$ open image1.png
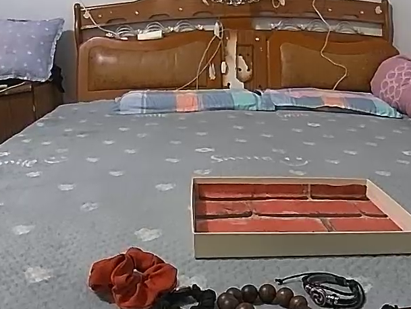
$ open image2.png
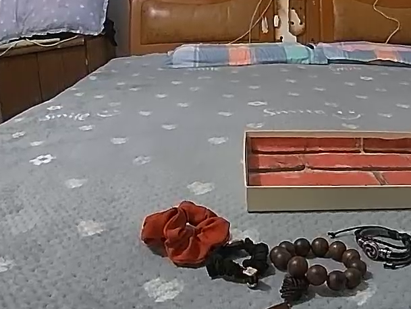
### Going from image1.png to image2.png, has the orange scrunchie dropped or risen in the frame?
risen

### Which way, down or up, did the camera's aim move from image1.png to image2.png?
down

